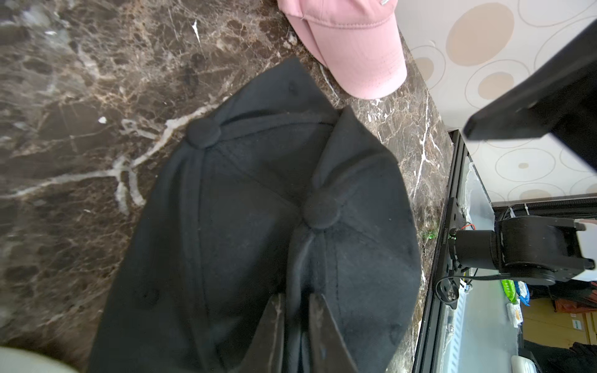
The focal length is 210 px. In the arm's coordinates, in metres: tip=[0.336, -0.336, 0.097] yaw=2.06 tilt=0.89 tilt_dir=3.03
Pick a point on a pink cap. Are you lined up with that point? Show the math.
Pink cap: at (355, 48)
Where the gripper would land if it went straight down: (233, 277)
Error right in the picture ≈ 0.112 m
Error up in the picture ≈ 0.225 m
Picture right, in the arm's axes = (cos(yaw), sin(yaw)) = (cos(2.06), sin(2.06)) = (-0.470, 0.883)
Picture up, in the arm's axes = (-sin(yaw), cos(yaw)) = (-0.883, -0.470)
Move = error right * picture right + error up * picture up = 0.112 * (-0.470, 0.883) + 0.225 * (-0.883, -0.470) = (-0.251, -0.007) m
Target = tip + move = (0.336, -0.336) + (-0.251, -0.007) = (0.085, -0.343) m
Length of the move = sqrt((-0.251)^2 + (-0.007)^2) = 0.251 m
Lined up (within 0.02 m)? 0.251 >= 0.02, so no
